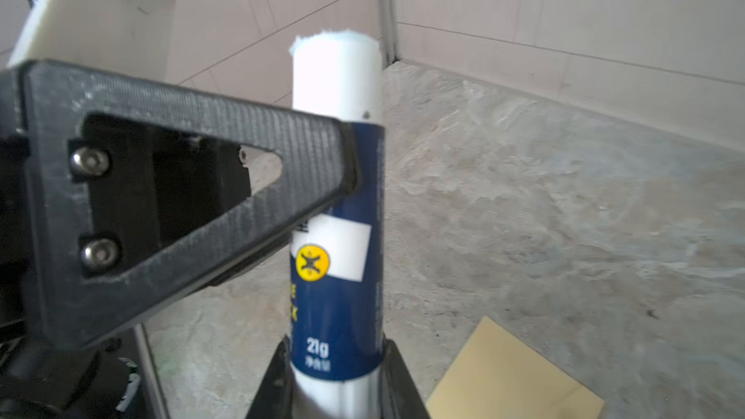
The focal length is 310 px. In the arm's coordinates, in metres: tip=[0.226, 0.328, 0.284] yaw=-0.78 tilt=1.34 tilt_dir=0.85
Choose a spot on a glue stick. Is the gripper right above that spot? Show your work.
Glue stick: at (343, 307)
Going straight down, the gripper lands at: (334, 360)
Offset right in the image ≈ 0.008 m
Offset up in the image ≈ 0.000 m
Image right, in the arm's axes = (cos(yaw), sin(yaw)) = (cos(-0.78), sin(-0.78)) = (0.711, -0.703)
Image up, in the arm's axes = (-sin(yaw), cos(yaw)) = (0.703, 0.711)
Move = offset right × image right + offset up × image up = 0.008 × (0.711, -0.703) + 0.000 × (0.703, 0.711) = (0.006, -0.006) m
Target = tip + move = (0.226, 0.328) + (0.006, -0.006) = (0.232, 0.322) m
Length of the move = √(0.006² + (-0.006)²) = 0.008 m
Lined up (within 0.02 m)? 0.008 < 0.02, so yes
